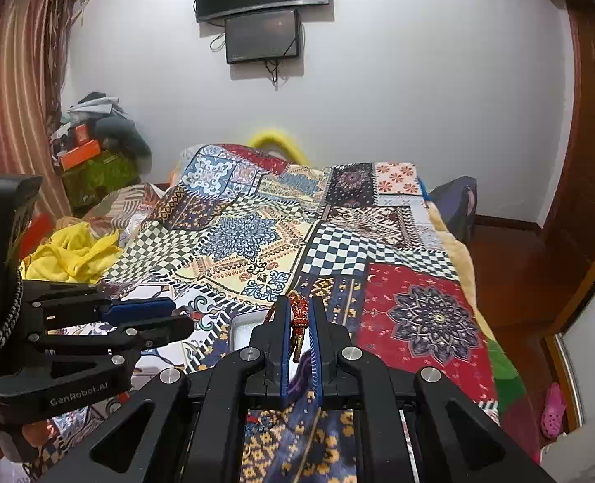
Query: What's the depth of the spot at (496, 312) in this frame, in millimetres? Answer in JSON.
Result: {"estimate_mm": 899}
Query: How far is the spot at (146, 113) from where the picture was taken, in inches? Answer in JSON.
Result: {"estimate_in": 52.2}
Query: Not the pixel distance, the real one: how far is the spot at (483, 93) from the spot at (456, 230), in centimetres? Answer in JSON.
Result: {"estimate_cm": 83.8}
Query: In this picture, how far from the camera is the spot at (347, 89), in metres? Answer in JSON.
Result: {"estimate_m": 1.150}
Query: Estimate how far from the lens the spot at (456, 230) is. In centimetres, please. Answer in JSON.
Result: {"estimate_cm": 117.5}
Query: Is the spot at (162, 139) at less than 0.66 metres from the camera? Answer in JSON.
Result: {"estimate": false}
